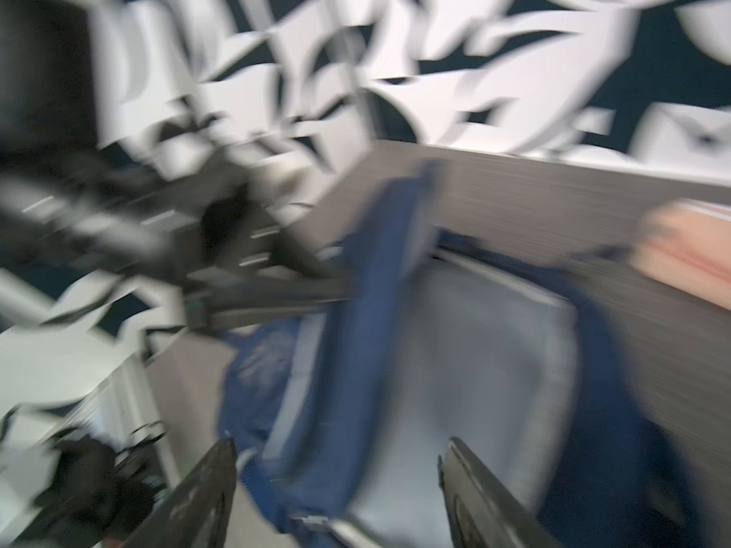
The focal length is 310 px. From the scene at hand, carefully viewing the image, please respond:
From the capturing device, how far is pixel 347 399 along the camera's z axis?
16.7cm

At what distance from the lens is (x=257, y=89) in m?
0.604

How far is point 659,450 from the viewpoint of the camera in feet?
0.850

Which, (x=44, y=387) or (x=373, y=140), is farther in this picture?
(x=373, y=140)

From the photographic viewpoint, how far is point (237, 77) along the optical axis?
573 mm

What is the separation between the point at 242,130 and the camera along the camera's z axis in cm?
61.7

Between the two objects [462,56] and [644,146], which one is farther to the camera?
[462,56]

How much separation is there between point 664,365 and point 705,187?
25.1cm

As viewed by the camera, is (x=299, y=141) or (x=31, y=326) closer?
(x=31, y=326)

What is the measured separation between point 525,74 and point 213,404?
703mm

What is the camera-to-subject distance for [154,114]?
1.695 feet

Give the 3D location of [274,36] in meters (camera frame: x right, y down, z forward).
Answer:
(-0.177, -0.431, 0.584)

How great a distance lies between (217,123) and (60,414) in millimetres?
604

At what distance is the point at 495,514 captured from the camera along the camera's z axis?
2.68 inches

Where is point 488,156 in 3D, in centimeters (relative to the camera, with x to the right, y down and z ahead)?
(22.9, -20.7, 59.6)

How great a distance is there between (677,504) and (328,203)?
0.639 m

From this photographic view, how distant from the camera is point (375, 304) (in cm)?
18.0
